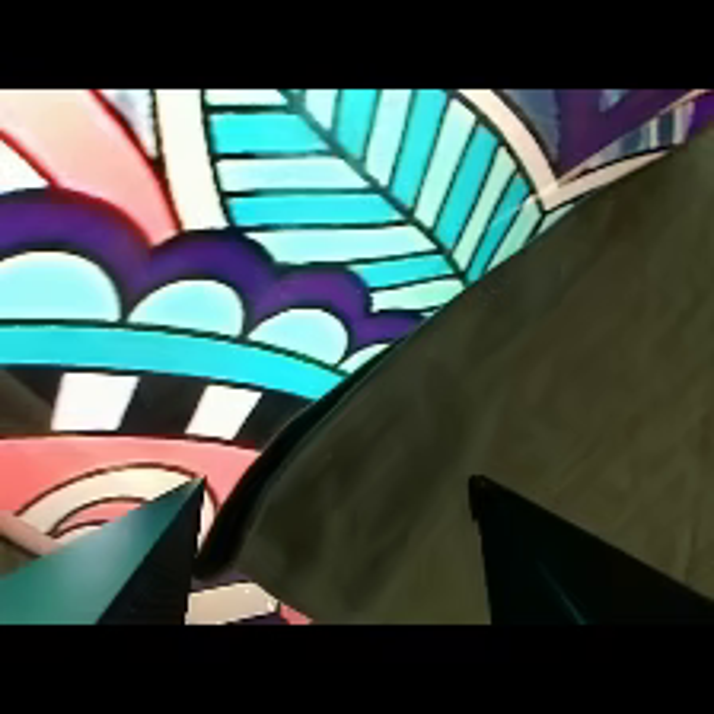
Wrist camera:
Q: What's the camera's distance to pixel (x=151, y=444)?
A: 16.9 cm
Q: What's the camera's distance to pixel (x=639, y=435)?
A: 25.8 cm
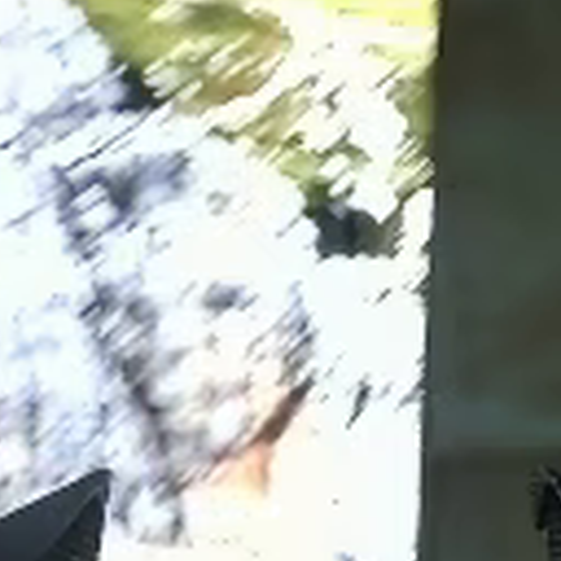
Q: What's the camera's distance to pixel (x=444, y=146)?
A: 32.3 cm
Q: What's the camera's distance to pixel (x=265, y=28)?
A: 32.5 cm
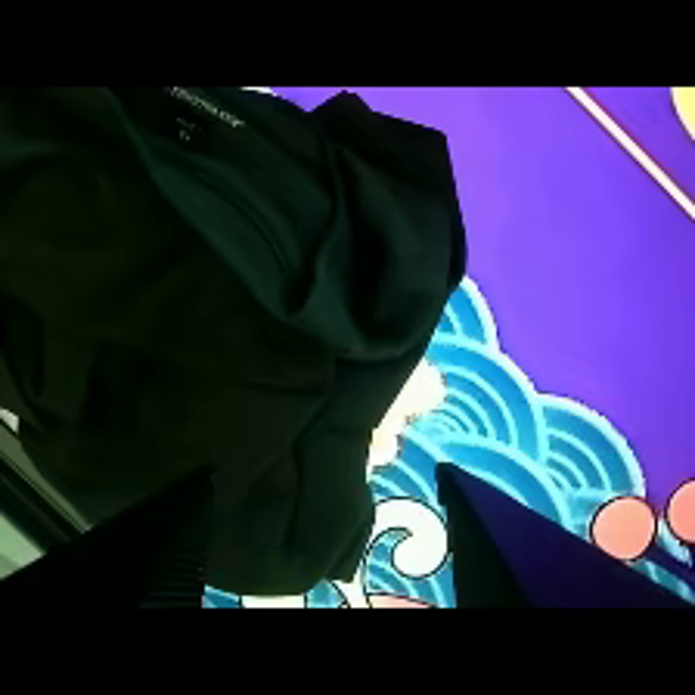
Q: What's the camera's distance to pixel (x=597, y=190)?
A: 30.8 cm
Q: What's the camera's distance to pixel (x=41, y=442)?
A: 31.9 cm
